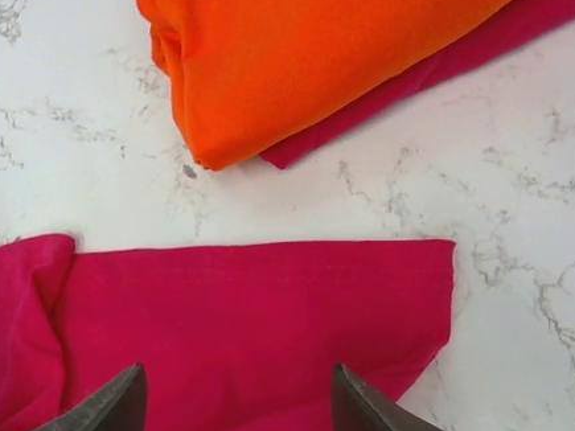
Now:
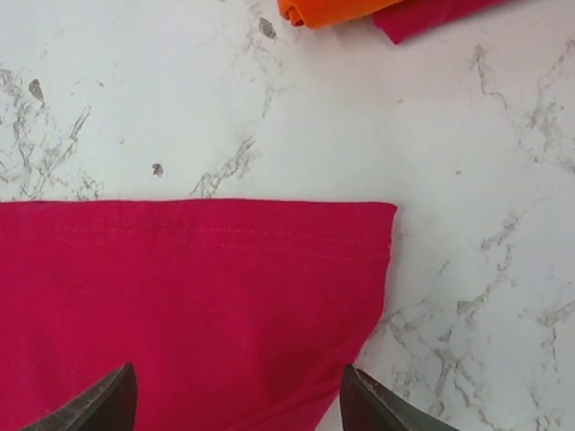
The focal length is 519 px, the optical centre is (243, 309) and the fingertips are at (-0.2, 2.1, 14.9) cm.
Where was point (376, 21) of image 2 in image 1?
[264, 157]
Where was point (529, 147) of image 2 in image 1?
[390, 226]
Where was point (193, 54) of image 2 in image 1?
[138, 199]
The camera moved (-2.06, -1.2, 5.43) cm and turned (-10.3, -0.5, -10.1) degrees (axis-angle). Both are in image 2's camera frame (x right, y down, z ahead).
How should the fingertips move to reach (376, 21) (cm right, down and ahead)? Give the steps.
In image 1: (264, 157)
Lens distortion: small
Corrected for the turn = (264, 157) rotated by (10.3, 0.5, 10.1) degrees = (307, 56)
Disparity in x = 307 - 376 = -69 px
Pixels from centre = 307 - 243 = 64 px
Depth = (focal length * move right - pixels from centre * move ahead) / disparity = (519 * (-2.06) - 64 * 5.43) / (-69) = (-1069.14 - 347.52) / (-69) = -1416.66 / (-69) = 20.5 cm
Right of the camera ~ 5.3 cm
Down from the camera ~ -11.5 cm
From the fingertips = (right, down, depth) - fingertips = (5.3, -11.5, 20.5) - (-0.2, 2.1, 14.9) = (5.5, -13.6, 5.6) cm
Would the fingertips close on that exact spot? no
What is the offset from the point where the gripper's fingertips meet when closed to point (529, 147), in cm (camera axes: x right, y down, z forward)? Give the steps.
In image 1: (390, 226)
Lens distortion: small
Corrected for the turn = (390, 226) rotated by (10.3, 0.5, 10.1) degrees = (422, 156)
Disparity in x = 422 - 529 = -107 px
Pixels from centre = 422 - 243 = 179 px
Depth = (focal length * move right - pixels from centre * move ahead) / disparity = (519 * (-2.06) - 179 * 5.43) / (-107) = (-1069.14 - 971.97) / (-107) = -2041.11 / (-107) = 19.1 cm
Right of the camera ~ 10.7 cm
Down from the camera ~ -6.0 cm
From the fingertips = (right, down, depth) - fingertips = (10.7, -6.0, 19.1) - (-0.2, 2.1, 14.9) = (10.9, -8.1, 4.2) cm
Would the fingertips close on that exact spot? no
